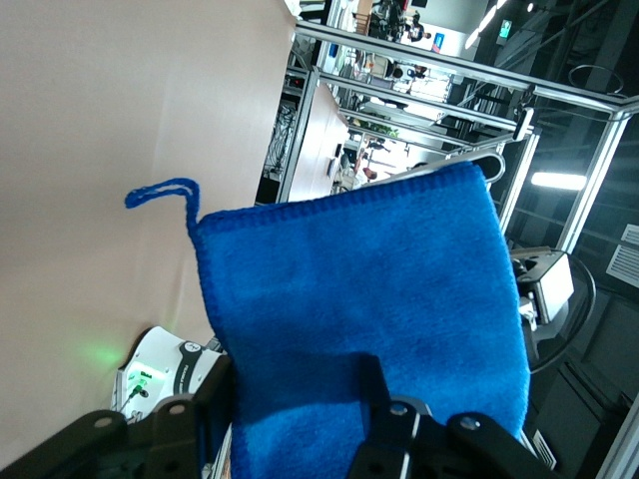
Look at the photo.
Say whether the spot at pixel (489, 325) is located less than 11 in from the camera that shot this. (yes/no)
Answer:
Yes.
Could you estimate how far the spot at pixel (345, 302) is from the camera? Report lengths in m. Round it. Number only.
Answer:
0.15
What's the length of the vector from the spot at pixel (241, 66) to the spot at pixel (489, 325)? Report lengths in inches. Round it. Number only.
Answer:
40
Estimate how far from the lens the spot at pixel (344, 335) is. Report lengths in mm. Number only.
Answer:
149
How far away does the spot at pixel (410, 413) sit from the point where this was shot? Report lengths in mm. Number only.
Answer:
113
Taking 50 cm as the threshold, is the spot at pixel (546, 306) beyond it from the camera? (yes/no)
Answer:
No.
